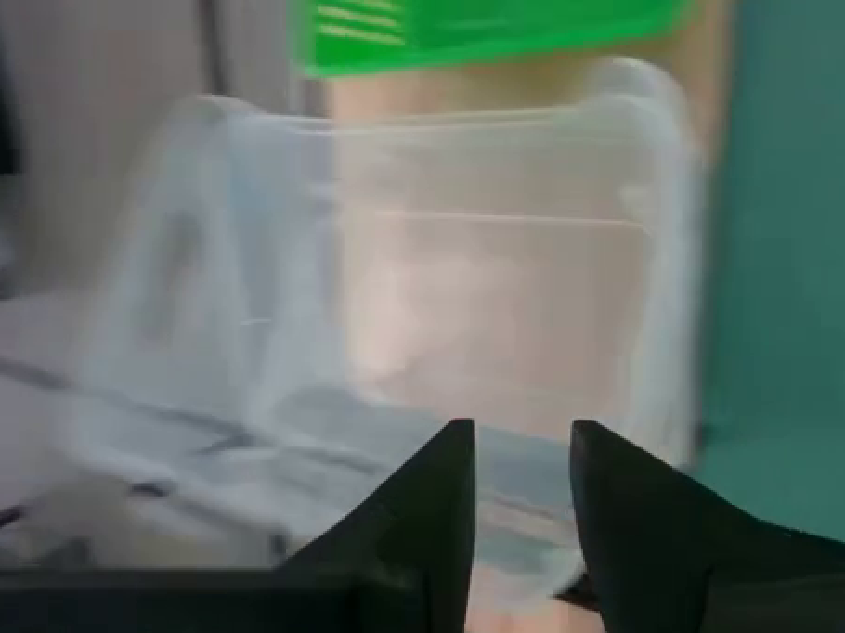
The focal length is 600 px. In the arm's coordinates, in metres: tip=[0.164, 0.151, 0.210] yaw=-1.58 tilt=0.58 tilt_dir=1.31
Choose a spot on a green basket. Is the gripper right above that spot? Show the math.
Green basket: at (363, 36)
Going straight down, the gripper lands at: (735, 299)
Gap right in the picture ~ -0.145 m
Gap up in the picture ~ 0.117 m
Picture right, in the arm's axes = (cos(yaw), sin(yaw)) = (cos(-1.58), sin(-1.58)) = (-0.009, -1.000)
Picture up, in the arm's axes = (-sin(yaw), cos(yaw)) = (1.000, -0.009)
Move = gap right * picture right + gap up * picture up = -0.145 * (-0.009, -1.000) + 0.117 * (1.000, -0.009) = (0.118, 0.144) m
Target = tip + move = (0.164, 0.151) + (0.118, 0.144) = (0.282, 0.295) m
Length of the move = sqrt(0.118**2 + 0.144**2) = 0.186 m
Lined up (within 0.02 m)? 0.186 >= 0.02, so no
